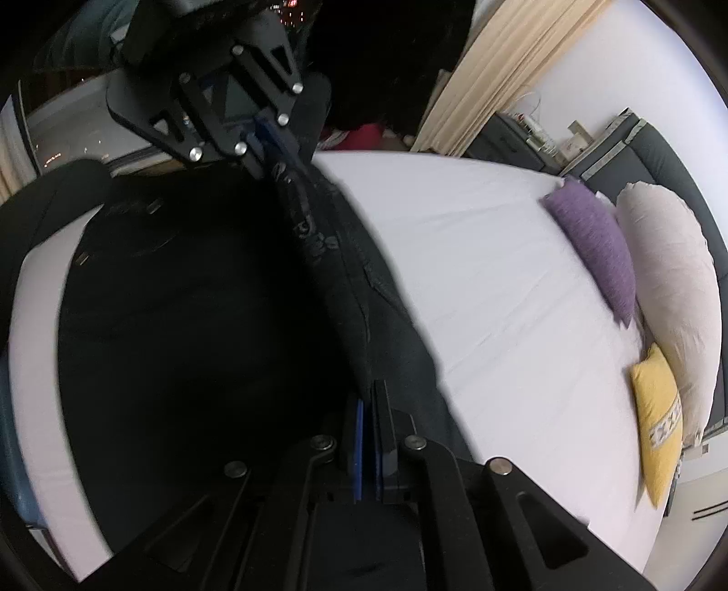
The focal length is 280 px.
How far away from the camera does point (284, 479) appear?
6.3cm

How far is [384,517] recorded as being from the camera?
17.4 cm

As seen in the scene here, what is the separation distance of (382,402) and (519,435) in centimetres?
26.6

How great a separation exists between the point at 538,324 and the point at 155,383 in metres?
0.464

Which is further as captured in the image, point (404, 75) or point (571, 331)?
point (404, 75)

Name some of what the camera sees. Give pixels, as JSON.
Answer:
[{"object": "taut ridge", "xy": [337, 282]}]

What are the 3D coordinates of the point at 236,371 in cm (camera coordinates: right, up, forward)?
(-9.1, -4.4, 18.3)

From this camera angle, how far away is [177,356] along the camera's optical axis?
17.1 centimetres

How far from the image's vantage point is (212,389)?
172 mm

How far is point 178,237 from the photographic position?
0.662ft

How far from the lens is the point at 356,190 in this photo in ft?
1.091

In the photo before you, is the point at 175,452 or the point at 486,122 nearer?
the point at 175,452

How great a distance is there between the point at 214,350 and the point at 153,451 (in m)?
0.093

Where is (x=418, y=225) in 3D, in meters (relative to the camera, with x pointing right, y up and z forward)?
(0.068, 0.108, 0.342)

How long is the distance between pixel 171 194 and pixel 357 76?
73.8 centimetres

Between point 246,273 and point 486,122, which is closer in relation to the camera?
point 246,273

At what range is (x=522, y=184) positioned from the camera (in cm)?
58.2

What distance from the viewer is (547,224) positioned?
541 mm
